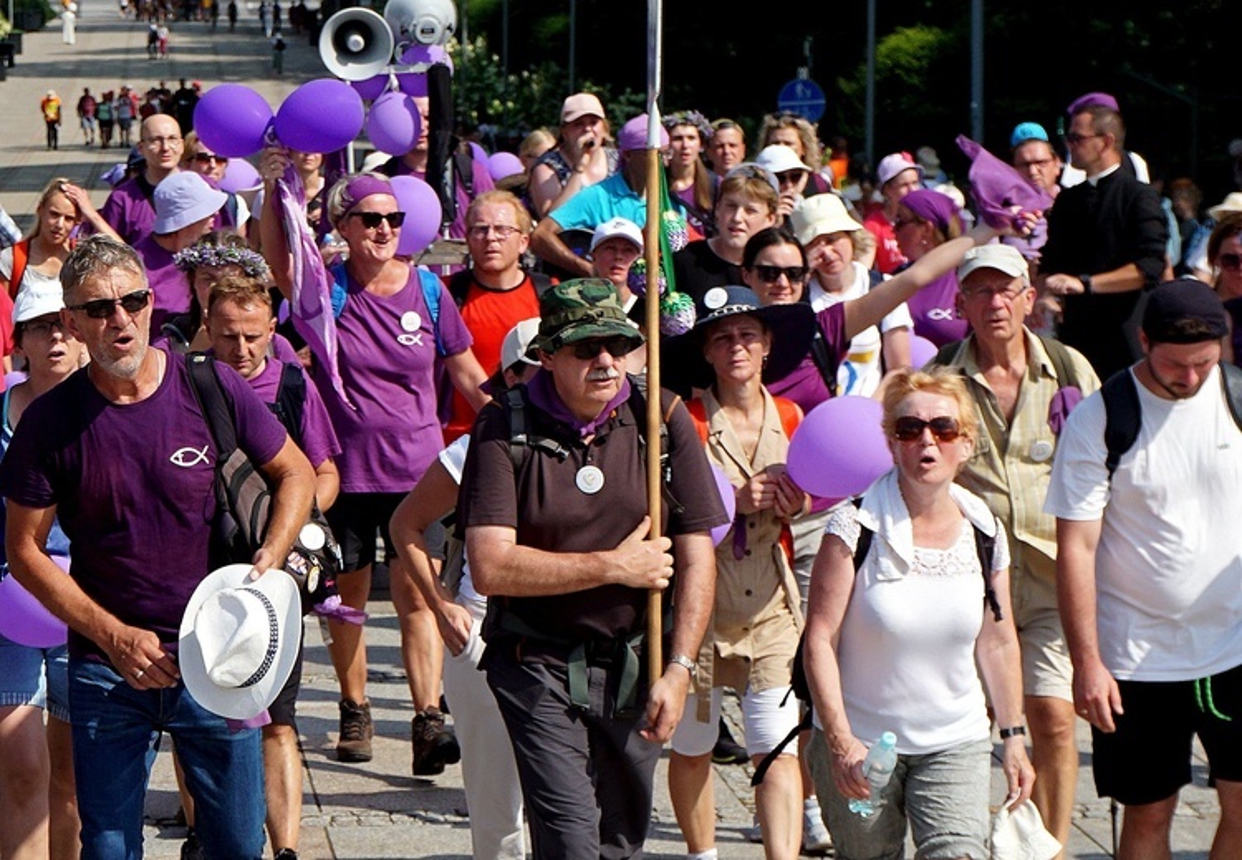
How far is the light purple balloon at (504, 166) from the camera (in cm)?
2845.9
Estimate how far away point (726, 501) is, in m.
12.223
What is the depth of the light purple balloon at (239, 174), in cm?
2327.1
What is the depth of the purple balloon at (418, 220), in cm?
1811.3
